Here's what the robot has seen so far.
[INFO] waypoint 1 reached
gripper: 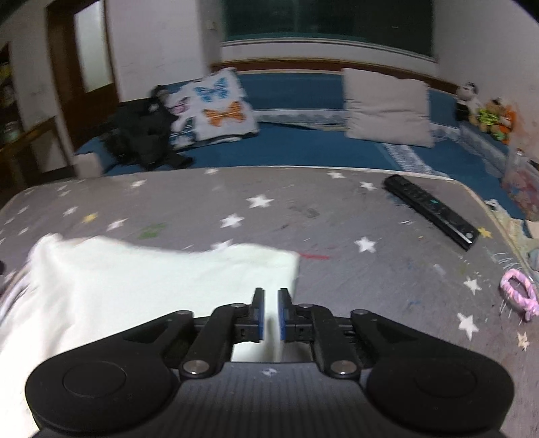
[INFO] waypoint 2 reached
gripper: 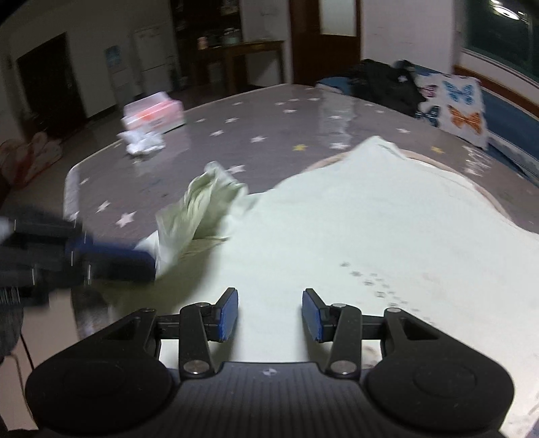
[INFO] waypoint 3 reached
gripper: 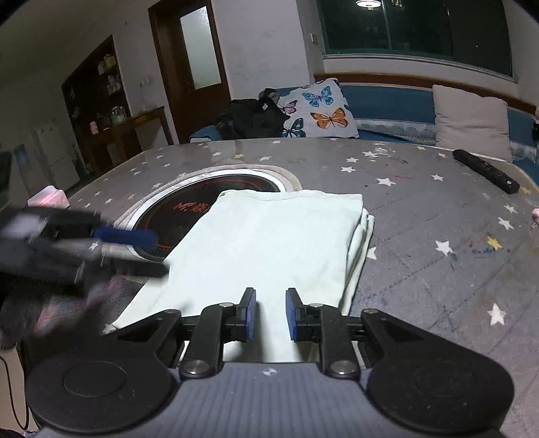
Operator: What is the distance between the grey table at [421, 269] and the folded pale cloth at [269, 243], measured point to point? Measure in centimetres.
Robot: Roughly 14 centimeters.
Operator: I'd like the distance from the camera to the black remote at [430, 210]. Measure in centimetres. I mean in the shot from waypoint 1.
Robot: Roughly 28 centimeters.
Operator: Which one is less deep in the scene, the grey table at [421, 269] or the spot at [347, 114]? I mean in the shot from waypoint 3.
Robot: The grey table at [421, 269].
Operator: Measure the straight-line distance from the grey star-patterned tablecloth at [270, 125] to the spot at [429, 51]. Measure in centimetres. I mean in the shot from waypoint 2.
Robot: Roughly 183 centimeters.
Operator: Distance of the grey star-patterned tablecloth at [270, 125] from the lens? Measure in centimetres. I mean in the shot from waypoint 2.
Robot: Roughly 44 centimeters.
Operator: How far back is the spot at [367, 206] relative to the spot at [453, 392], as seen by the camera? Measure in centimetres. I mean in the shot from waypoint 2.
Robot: Roughly 22 centimeters.
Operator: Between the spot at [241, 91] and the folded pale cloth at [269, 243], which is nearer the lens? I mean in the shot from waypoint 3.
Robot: The folded pale cloth at [269, 243].
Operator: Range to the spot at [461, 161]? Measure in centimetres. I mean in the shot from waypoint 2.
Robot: Roughly 33 centimeters.
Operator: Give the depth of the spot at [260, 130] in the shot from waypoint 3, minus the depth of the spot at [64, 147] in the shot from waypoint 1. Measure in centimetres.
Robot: -48 centimeters.
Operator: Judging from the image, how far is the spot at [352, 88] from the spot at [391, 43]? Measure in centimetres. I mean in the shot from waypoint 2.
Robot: Roughly 87 centimeters.
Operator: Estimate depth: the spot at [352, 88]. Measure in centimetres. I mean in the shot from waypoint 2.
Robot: Roughly 122 centimeters.
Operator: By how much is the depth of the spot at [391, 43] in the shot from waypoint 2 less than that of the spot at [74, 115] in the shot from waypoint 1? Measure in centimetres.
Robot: 41 centimeters.
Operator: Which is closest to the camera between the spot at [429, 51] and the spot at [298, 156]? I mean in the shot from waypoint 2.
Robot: The spot at [298, 156].
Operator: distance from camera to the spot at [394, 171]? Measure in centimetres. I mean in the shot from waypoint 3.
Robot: Roughly 35 centimeters.
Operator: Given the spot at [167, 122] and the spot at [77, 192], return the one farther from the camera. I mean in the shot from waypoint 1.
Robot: The spot at [167, 122].
